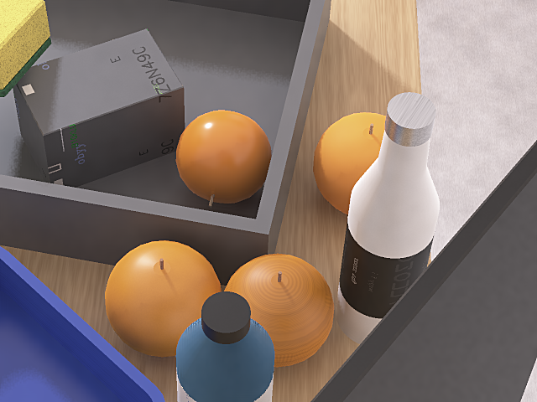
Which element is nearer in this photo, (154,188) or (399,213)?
(399,213)

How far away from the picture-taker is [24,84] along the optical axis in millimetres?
1029

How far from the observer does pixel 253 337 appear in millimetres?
829

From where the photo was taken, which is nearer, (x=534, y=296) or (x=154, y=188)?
(x=534, y=296)

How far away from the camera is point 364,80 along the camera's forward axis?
1.15m

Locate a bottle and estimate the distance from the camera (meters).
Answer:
(225, 354), 0.818 meters

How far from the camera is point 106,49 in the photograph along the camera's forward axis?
105.4 centimetres

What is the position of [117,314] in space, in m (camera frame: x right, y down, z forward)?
(-0.106, 0.079, 0.933)

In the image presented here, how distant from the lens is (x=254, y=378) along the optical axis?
0.83 metres

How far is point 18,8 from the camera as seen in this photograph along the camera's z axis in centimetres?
104.4

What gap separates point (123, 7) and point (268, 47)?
136mm

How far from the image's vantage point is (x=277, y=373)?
3.183ft

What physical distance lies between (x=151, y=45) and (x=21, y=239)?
0.607ft

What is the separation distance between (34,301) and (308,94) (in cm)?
29.1

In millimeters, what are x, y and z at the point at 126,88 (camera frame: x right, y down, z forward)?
(-110, -87, 1030)

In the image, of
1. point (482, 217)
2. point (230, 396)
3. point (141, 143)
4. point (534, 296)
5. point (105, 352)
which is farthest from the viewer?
point (141, 143)

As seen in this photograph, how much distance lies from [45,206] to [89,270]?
69mm

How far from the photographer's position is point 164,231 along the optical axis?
3.199ft
